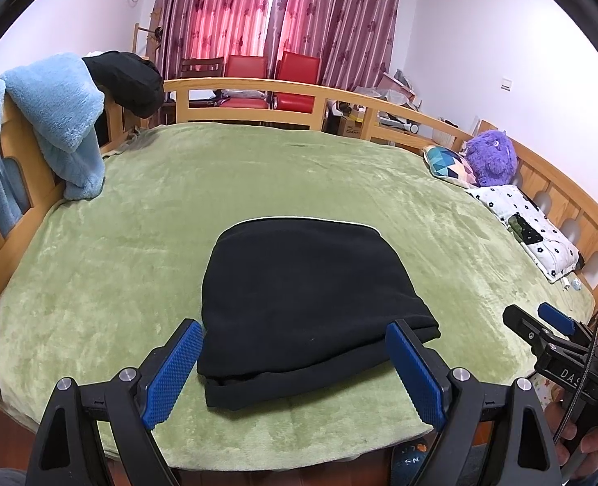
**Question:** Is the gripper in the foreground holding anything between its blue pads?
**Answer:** No, its jaws are open and it isn't gripping anything, though a folded black cloth lies just in front of it.

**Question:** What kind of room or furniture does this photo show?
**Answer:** It shows a bedroom with a wooden-framed bed covered in a green sheet.

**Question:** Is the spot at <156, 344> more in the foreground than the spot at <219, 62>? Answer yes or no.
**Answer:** yes

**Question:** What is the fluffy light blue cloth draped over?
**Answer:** The wooden rail on the left

